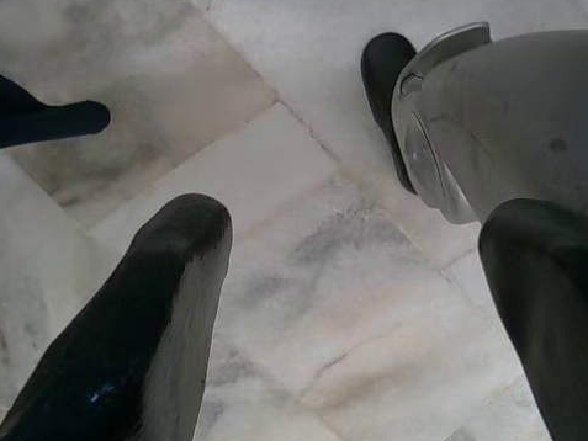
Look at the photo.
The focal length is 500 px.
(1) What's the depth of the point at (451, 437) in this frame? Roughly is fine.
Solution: 691 mm
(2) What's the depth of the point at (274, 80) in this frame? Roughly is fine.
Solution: 577 mm
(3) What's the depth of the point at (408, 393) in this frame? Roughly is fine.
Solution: 677 mm
